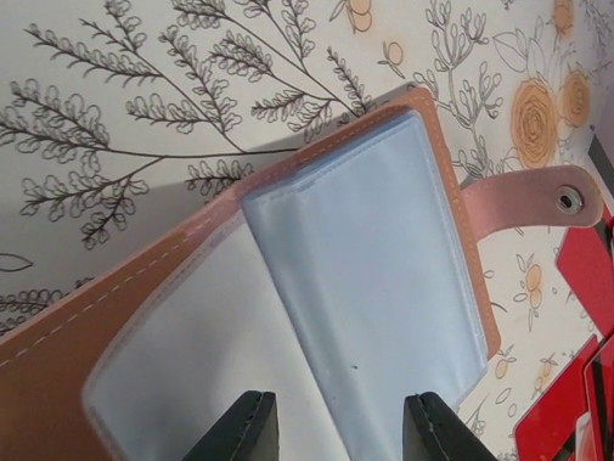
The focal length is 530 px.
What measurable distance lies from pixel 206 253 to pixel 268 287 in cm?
2.0

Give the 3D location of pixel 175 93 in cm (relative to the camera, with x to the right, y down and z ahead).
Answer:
(-3.0, -3.1, 12.0)

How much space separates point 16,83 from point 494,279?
0.17 metres

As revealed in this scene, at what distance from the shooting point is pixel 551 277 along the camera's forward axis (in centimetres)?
23.5

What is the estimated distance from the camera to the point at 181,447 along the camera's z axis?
0.11m

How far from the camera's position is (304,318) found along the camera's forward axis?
0.440ft

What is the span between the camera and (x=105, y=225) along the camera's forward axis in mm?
113

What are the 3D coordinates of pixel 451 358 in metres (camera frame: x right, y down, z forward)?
(0.047, 0.042, 0.170)

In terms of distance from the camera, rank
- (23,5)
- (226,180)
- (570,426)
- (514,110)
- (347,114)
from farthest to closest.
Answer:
(570,426) > (514,110) > (347,114) > (226,180) > (23,5)

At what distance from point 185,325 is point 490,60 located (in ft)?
0.50

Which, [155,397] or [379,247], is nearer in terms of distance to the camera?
[155,397]

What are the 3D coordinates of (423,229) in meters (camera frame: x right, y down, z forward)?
(0.036, 0.000, 0.159)

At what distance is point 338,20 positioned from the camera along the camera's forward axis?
5.85 inches

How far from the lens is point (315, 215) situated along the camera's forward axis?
0.431ft

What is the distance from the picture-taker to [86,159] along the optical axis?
11.0 centimetres

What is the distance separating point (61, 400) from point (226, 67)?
0.264 ft

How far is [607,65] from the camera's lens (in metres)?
0.26

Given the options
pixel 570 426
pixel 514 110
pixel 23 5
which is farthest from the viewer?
pixel 570 426

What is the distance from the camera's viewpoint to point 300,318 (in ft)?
0.44

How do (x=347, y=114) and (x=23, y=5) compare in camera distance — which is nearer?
(x=23, y=5)

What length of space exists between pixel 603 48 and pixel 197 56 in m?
0.23

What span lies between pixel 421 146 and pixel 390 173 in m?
0.02

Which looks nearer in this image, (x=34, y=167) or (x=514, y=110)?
(x=34, y=167)
